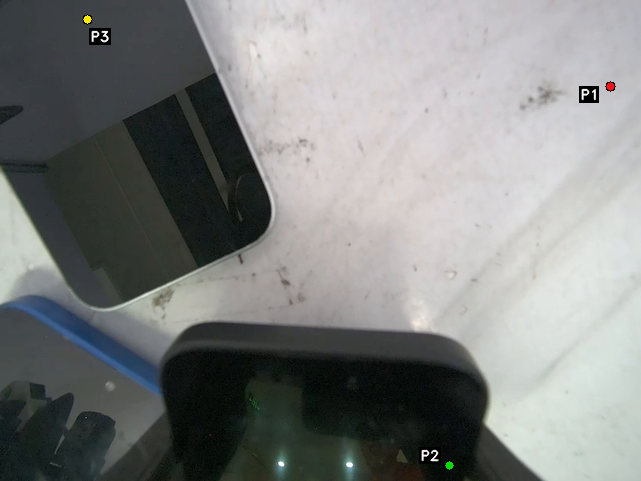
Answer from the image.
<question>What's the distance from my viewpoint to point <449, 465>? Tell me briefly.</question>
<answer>About 67mm.</answer>
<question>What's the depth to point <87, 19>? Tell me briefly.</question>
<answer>73mm.</answer>
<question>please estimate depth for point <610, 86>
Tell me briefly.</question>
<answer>Close to 85mm.</answer>
